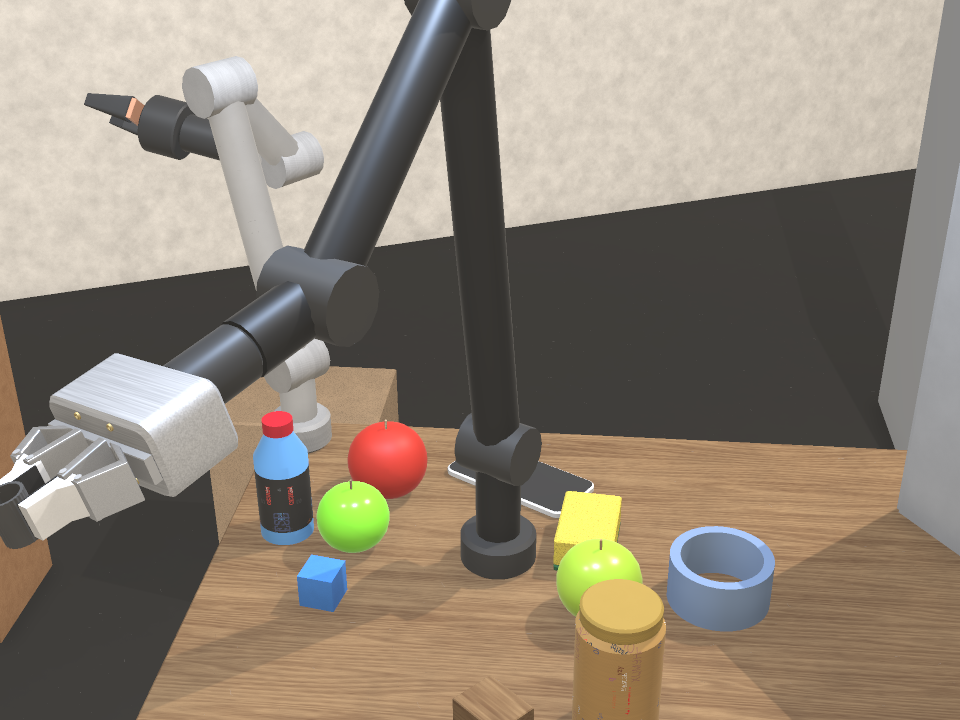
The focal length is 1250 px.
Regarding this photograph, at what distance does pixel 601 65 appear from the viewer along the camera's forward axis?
170.76 inches

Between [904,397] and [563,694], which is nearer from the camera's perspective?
[563,694]

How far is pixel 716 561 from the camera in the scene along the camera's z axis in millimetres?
1204

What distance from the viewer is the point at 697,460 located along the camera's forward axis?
138.7cm

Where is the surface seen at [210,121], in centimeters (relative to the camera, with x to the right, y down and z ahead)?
(-27.9, -24.7, 129.2)

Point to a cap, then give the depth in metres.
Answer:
[13,516], 0.690 metres

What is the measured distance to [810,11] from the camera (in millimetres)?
4530

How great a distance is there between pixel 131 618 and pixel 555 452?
1.519 meters

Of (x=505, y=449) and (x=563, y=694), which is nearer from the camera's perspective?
(x=563, y=694)

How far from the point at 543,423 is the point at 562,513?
2060 mm

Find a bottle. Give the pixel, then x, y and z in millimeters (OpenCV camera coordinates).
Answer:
[283,482], at (-192, 119, 1219)

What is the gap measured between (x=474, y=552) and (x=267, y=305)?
46.4 cm

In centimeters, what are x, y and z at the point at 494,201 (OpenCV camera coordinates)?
(1.2, -12.8, 101.0)

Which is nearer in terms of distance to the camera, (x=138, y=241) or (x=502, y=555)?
(x=502, y=555)

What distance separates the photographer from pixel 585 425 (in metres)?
3.284

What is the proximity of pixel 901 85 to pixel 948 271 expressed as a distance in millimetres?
3963

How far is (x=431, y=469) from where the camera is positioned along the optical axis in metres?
1.374

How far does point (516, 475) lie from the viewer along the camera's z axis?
115.0cm

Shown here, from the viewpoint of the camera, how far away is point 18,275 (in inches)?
155.92
